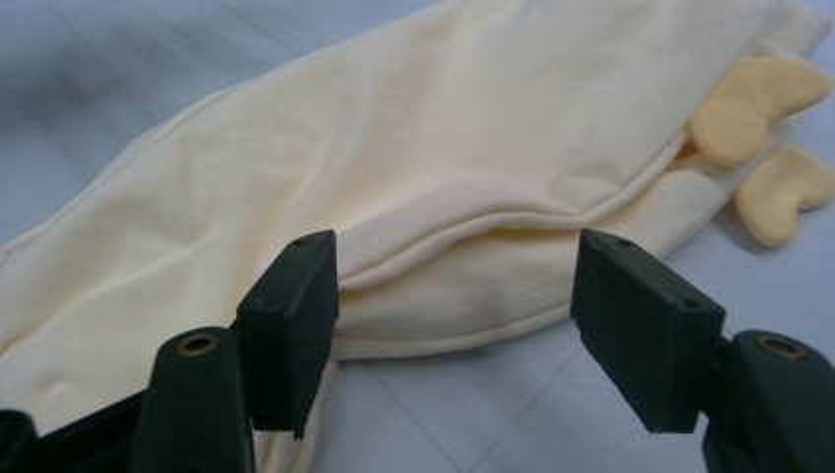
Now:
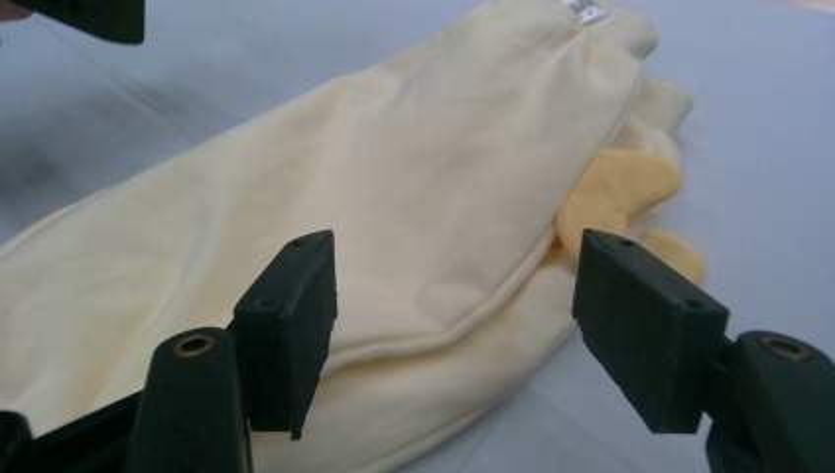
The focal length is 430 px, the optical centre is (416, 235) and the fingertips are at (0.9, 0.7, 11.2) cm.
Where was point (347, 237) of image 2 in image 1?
[476, 135]
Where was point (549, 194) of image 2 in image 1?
[682, 101]
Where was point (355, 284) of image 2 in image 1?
[483, 177]
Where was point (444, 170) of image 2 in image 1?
[573, 76]
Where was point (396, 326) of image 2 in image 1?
[538, 203]
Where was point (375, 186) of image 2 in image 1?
[504, 89]
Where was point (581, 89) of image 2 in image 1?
[722, 1]
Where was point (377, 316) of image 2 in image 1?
[513, 196]
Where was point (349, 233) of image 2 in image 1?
[479, 131]
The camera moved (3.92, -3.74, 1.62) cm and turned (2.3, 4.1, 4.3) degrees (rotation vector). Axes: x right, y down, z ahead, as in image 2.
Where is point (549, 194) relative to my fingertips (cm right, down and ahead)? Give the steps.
Match in image 1: (682, 101)
Lens distortion: small
Corrected for the turn = (682, 101) rotated by (-2.3, -4.1, -4.3) degrees = (629, 107)
Shift in y = 107 - 194 = -87 px
Pixels from centre = 107 - 235 = -128 px
Depth = (focal length * move down - pixels from centre * move ahead) / shift = (430 * (-3.74) - (-128) * 1.62) / (-87) = (-1608.2 - (-207.36)) / (-87) = -1400.84 / (-87) = 16.1 cm
Right of the camera = (x - centre x) * depth / focal length = (549 - 416) * 16.1 / 430 = 5.0 cm
Down from the camera = (y - centre y) * depth / focal length = (194 - 235) * 16.1 / 430 = -1.5 cm
Offset = (right, down, depth) - fingertips = (5.0, -1.5, 16.1) - (0.9, 0.7, 11.2) = (4.1, -2.2, 4.9) cm
Between the fingers? no
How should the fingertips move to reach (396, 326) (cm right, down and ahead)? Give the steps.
Match in image 1: (538, 203)
Lens distortion: small
Corrected for the turn = (538, 203) rotated by (-2.3, -4.1, -4.3) degrees = (503, 213)
Shift in y = 213 - 326 = -113 px
Pixels from centre = 213 - 235 = -22 px
Depth = (focal length * move down - pixels from centre * move ahead) / shift = (430 * (-3.74) - (-22) * 1.62) / (-113) = (-1608.2 - (-35.64)) / (-113) = -1572.56 / (-113) = 13.9 cm
Right of the camera = (x - centre x) * depth / focal length = (396 - 416) * 13.9 / 430 = -0.6 cm
Down from the camera = (y - centre y) * depth / focal length = (326 - 235) * 13.9 / 430 = 2.9 cm
Offset = (right, down, depth) - fingertips = (-0.6, 2.9, 13.9) - (0.9, 0.7, 11.2) = (-1.5, 2.2, 2.7) cm
Between the fingers? no
